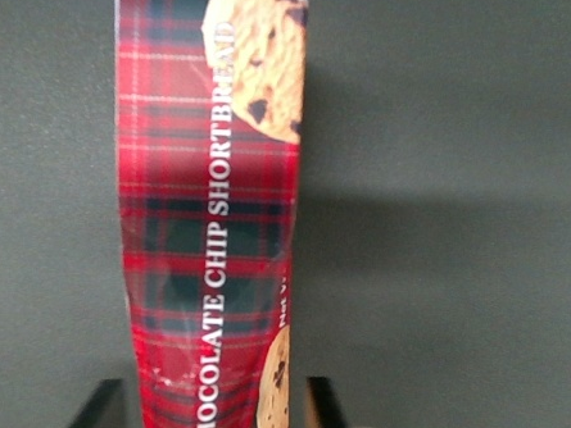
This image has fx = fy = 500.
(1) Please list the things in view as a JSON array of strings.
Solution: ["chocolate chip shortbread package", "dark gripper fingertips", "grey surface"]
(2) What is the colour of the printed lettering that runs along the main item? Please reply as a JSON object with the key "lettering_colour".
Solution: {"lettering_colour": "white"}
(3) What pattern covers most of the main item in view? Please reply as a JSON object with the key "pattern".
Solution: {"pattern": "tartan plaid"}
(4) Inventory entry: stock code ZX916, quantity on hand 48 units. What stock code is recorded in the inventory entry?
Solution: The recorded stock code is ZX916.
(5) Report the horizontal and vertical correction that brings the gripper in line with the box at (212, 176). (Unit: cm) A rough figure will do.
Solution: right: 0 cm; up: 7 cm
